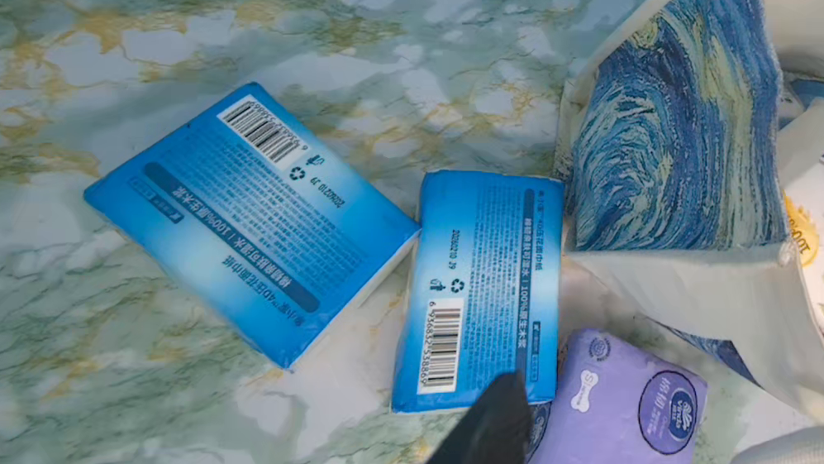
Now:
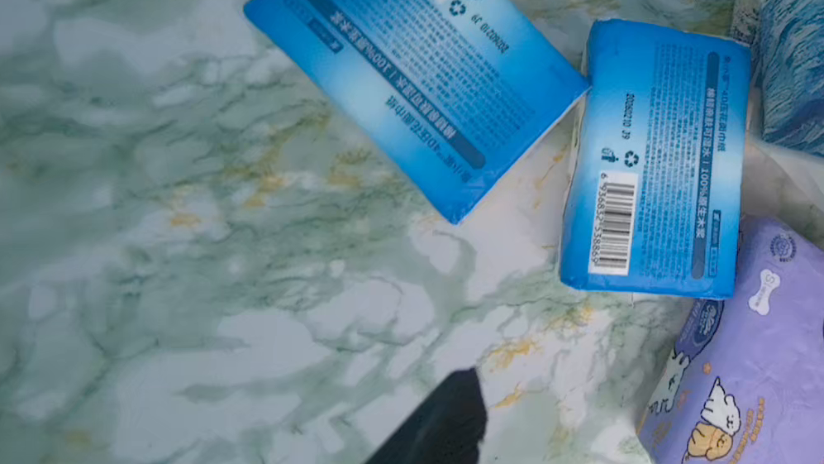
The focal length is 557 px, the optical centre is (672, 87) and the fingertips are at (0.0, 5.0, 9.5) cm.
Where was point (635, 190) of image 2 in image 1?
[461, 313]
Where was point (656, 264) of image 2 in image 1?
[481, 376]
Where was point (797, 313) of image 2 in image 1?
[614, 405]
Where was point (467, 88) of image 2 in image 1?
[304, 241]
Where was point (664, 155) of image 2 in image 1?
[487, 279]
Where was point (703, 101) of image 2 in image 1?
[521, 229]
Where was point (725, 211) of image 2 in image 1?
[544, 321]
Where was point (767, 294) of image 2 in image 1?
[587, 393]
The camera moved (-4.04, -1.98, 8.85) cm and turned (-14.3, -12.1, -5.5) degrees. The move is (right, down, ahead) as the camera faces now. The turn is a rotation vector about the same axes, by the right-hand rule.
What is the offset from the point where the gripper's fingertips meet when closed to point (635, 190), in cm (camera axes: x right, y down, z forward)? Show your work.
In image 1: (461, 313)
Lens distortion: small
Without the rotation = (461, 313) rotated by (14.3, 12.1, 5.5) degrees = (584, 142)
Shift in x = 584 - 635 = -51 px
Pixels from centre = 584 - 672 = -88 px
Depth = (focal length * move right - pixels from centre * move ahead) / shift = (557 * (-4.04) - (-88) * 8.85) / (-51) = (-2250.28 - (-778.8)) / (-51) = -1471.48 / (-51) = 28.9 cm
Right of the camera: about -1.9 cm
Down from the camera: about 5.0 cm
Offset = (right, down, depth) - fingertips = (-1.9, 5.0, 28.9) - (0.0, 5.0, 9.5) = (-1.9, 0.0, 19.4) cm
Between the fingers? no
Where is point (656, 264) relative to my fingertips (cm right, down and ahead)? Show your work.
In image 1: (481, 376)
Lens distortion: small, but non-square pixels can throw off triangulation
Depth by eye: about 28.0 cm
Right of the camera: about -0.8 cm
Down from the camera: about 8.3 cm
Offset = (right, down, depth) - fingertips = (-0.8, 8.3, 28.0) - (0.0, 5.0, 9.5) = (-0.8, 3.3, 18.5) cm
Between the fingers? no
